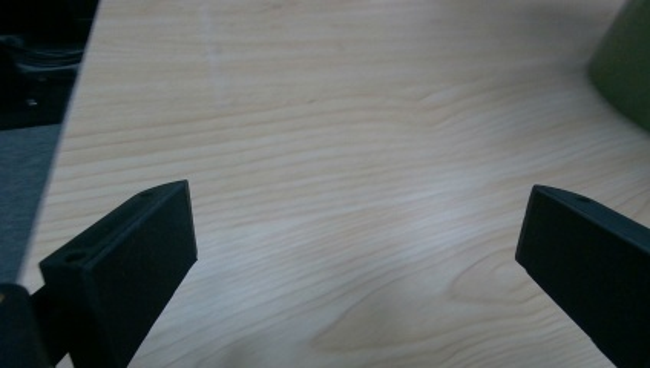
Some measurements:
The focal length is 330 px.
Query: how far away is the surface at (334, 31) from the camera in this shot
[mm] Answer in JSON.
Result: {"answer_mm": 269}
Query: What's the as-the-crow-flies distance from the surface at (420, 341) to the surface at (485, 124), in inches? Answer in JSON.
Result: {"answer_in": 5.5}
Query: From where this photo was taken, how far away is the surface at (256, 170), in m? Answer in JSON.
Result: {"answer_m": 0.166}
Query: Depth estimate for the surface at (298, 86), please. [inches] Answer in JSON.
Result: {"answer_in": 8.5}
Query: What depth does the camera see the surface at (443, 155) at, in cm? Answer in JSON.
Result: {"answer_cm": 18.2}
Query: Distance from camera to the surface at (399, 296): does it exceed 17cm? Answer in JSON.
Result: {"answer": false}
